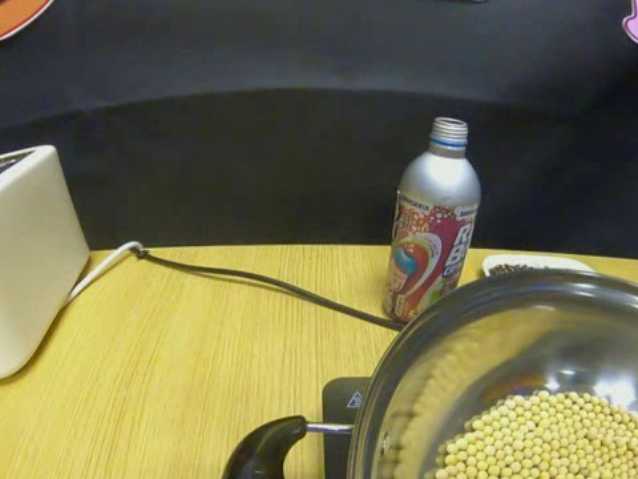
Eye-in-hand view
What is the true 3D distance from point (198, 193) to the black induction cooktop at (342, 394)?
37.2 cm

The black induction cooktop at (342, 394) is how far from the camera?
27.2 cm

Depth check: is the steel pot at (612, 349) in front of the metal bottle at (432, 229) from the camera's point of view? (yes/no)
yes

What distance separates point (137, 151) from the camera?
50.4 cm

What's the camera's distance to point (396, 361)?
14.9 cm

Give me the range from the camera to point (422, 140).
53.3 cm

